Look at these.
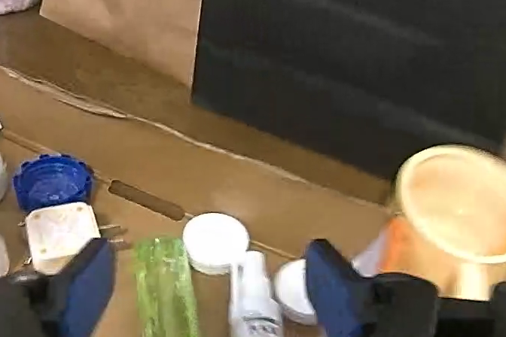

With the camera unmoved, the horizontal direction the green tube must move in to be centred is right.
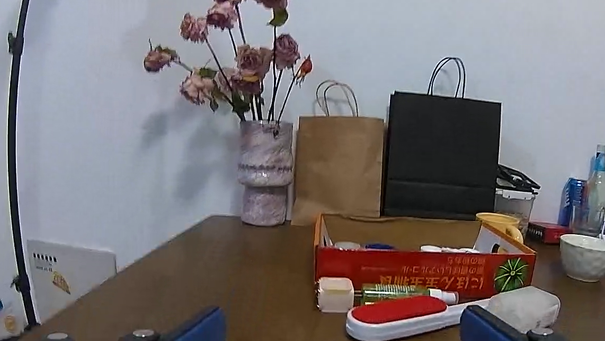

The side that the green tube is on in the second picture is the right.
